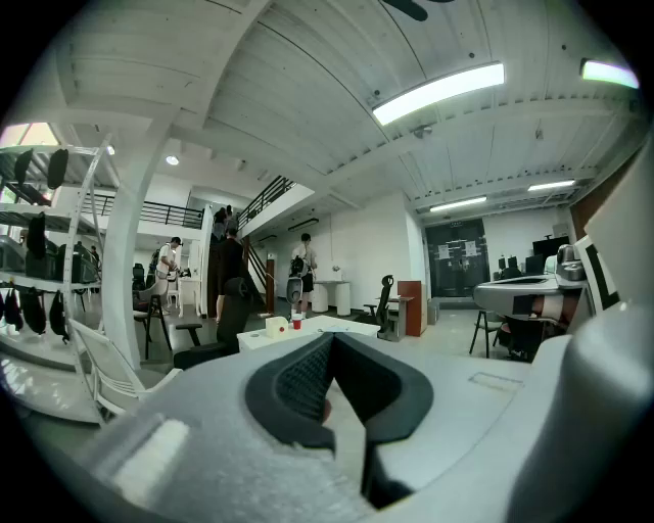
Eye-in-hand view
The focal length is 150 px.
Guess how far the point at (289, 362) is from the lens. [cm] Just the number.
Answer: 6
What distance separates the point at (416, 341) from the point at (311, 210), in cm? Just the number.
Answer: 370
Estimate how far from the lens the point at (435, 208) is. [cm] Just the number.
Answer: 275
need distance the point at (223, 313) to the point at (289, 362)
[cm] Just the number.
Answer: 163
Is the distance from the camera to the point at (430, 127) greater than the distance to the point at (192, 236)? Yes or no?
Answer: no
